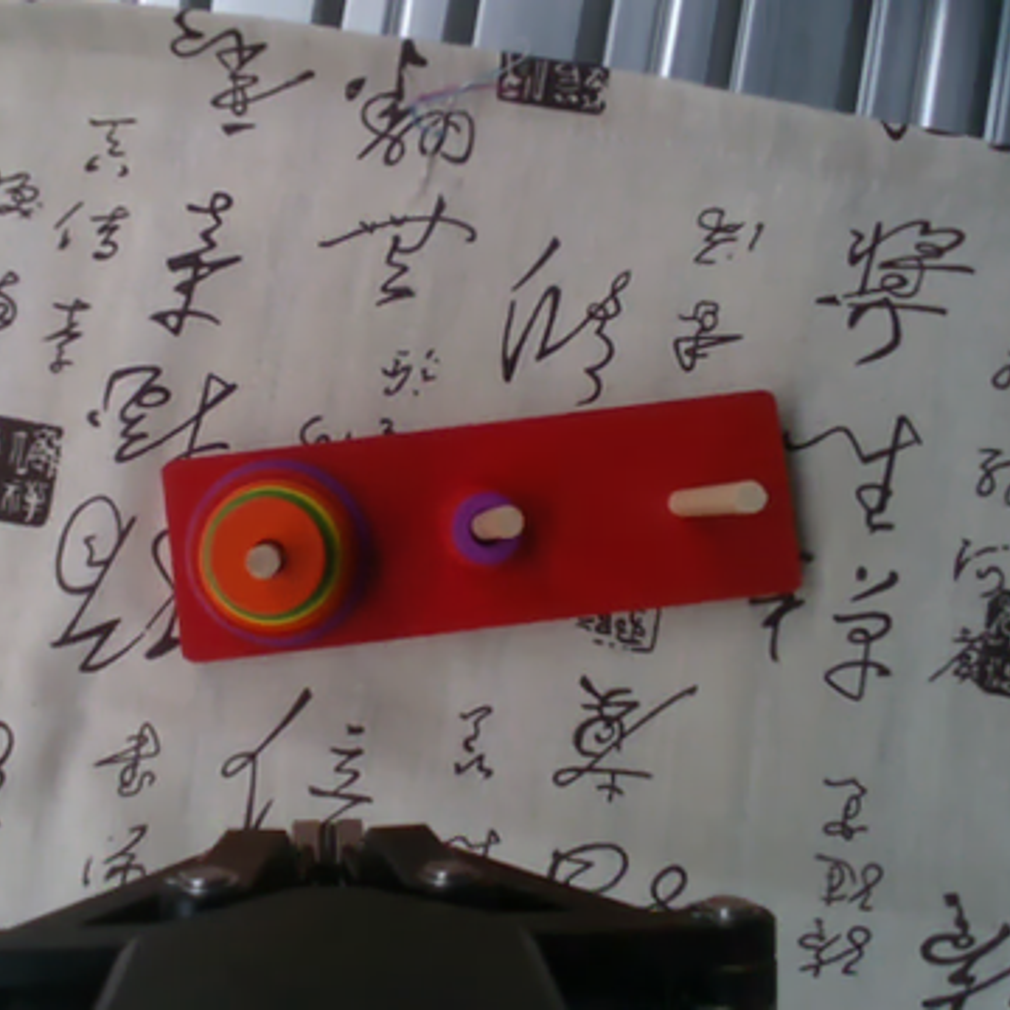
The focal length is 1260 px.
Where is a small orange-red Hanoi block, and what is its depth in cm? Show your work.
Pixel: (332, 556)
Edges: (174, 562), (790, 489)
Size in pixels = √((790 − 174)² + (562 − 489)²) = 620 px
Actual size ≈ 17.6 cm
Depth = focal length × actual size / size in pixels = 1260 × 17.6 / 620 = 35.8 cm
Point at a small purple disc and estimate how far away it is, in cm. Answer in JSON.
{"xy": [483, 551], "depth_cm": 34.6}
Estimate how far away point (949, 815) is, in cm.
36.7
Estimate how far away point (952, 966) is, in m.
0.364
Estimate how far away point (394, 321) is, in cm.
37.5
